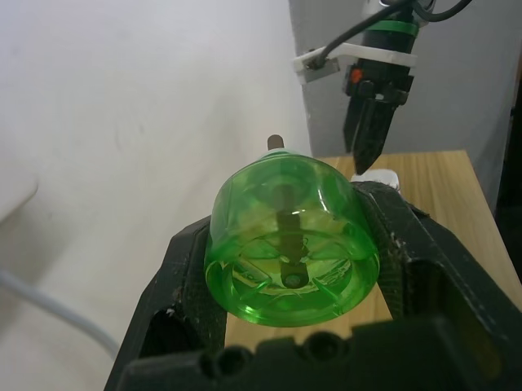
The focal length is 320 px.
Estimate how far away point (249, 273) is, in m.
0.083
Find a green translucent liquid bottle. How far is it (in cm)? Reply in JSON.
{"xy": [292, 261], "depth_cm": 8.2}
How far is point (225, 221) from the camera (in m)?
0.080
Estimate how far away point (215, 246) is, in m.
0.077
